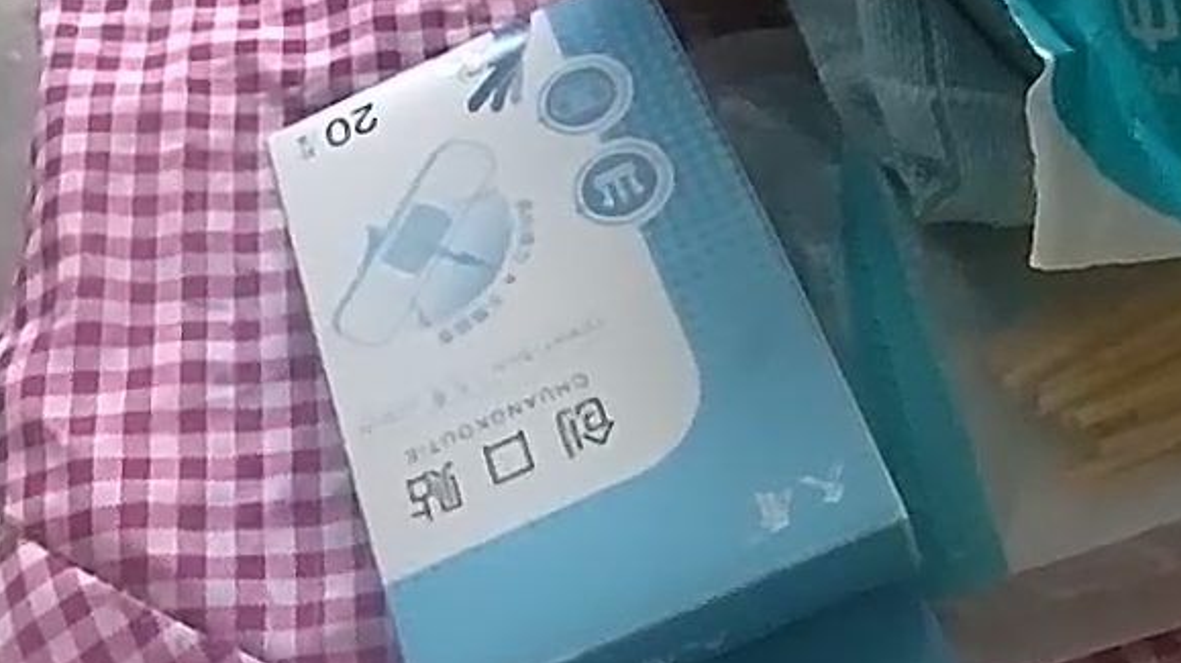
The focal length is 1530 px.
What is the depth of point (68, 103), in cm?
26.2
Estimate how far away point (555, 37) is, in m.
0.231
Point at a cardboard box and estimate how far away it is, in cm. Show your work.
Pixel: (625, 494)
Endpoints: (371, 540), (819, 332)
Apparent size = √((819 - 371)² + (540 - 332)²) = 494 px
True size ≈ 6.5 cm
Distance from the camera = focal length × true size / apparent size = 1530 × 6.5 / 494 = 20.1 cm
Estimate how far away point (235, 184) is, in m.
0.258
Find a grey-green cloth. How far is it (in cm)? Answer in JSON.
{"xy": [908, 33], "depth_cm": 20.3}
